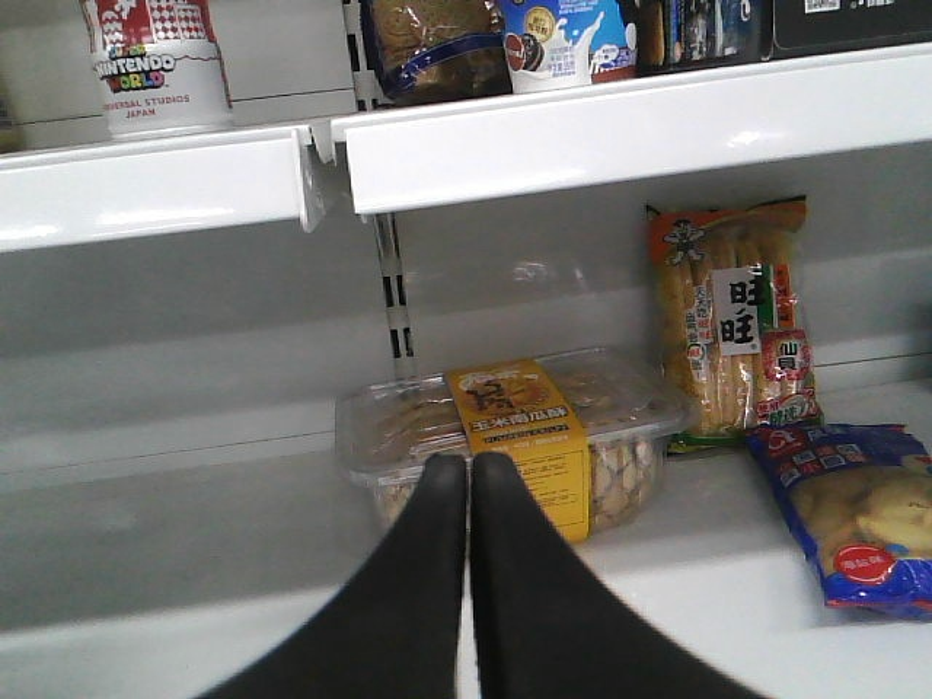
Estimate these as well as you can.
Straight-line range from the fingertips to the yellow label near (x=516, y=414): 14 inches.
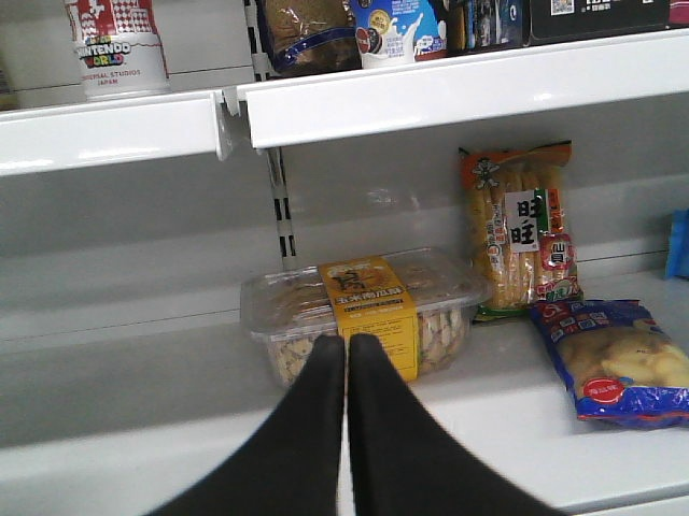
Straight-line range from the fingertips to the yellow label near (x=371, y=303): 15 inches.
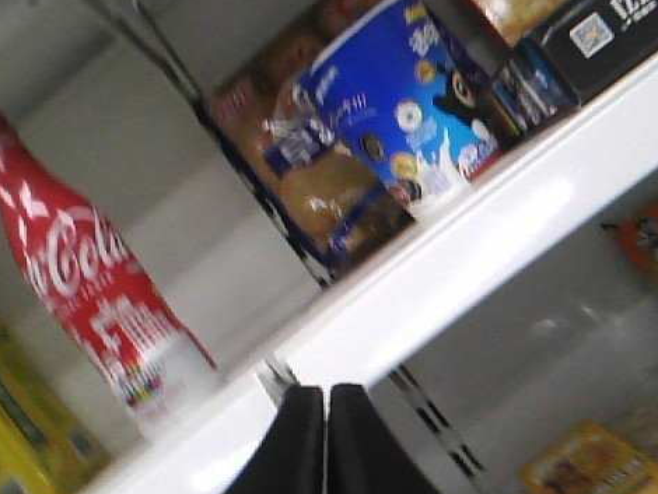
Straight-line range from the fingertips to the biscuit box near (x=633, y=10): 9 inches.
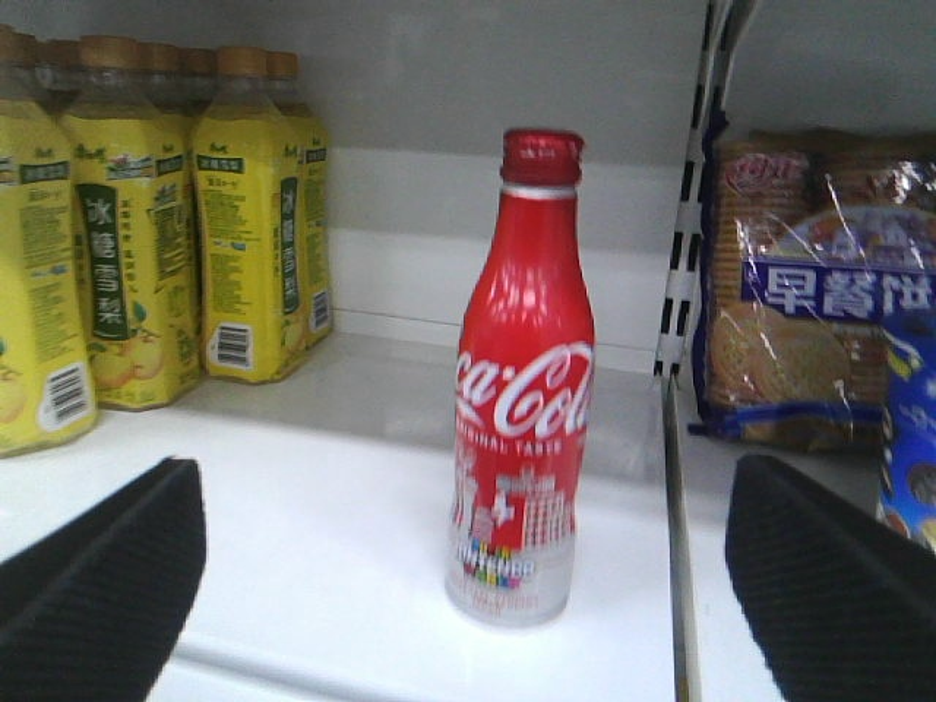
Straight-line range from the fingertips to the yellow label near (x=47, y=391): 13 inches.
